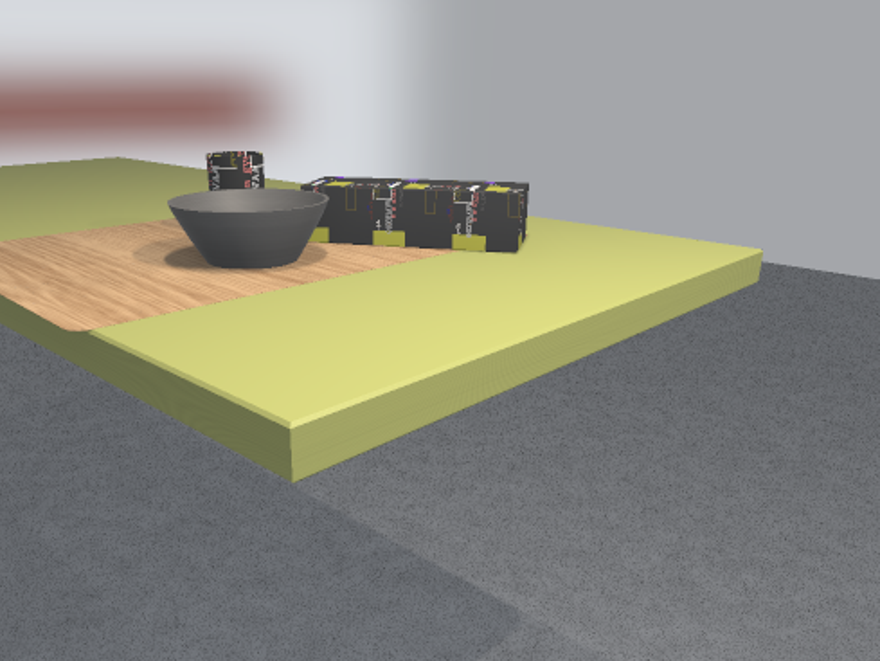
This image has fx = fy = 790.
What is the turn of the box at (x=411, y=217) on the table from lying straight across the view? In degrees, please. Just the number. 12
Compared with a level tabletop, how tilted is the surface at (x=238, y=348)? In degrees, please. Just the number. 0
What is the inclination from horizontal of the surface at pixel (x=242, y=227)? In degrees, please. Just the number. 63
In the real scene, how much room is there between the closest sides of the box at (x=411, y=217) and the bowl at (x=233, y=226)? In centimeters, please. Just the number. 1.4
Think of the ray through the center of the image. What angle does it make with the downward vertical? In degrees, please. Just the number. 72
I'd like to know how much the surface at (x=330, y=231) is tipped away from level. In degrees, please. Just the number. 90
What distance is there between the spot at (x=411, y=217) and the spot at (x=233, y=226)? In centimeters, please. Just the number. 16.5
